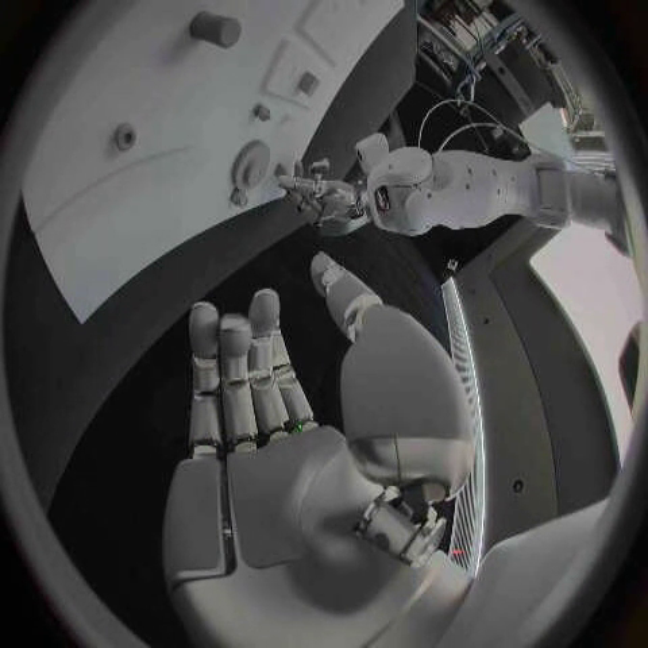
The distance from the camera to the spot at (178,162) is 11.4 cm.
Relative to the camera, the spot at (270,131) sits at a depth of 18.7 cm.
From the lens, the spot at (161,238) is about 15.2 cm away.
Measured from the camera, the spot at (199,193) is 16.4 cm away.
The z-distance from the camera to the spot at (243,130) is 15.2 cm.
Along the camera's viewing axis, the spot at (184,207) is 15.7 cm out.
The z-distance from the camera to the spot at (204,138) is 12.0 cm.
